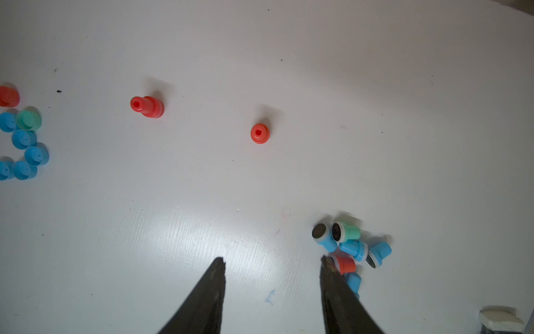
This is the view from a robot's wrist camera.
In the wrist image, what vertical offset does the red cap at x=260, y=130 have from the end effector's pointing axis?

18 mm up.

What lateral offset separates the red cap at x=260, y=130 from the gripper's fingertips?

15 mm left.

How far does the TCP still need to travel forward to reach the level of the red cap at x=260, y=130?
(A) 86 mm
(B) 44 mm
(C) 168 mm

(C) 168 mm

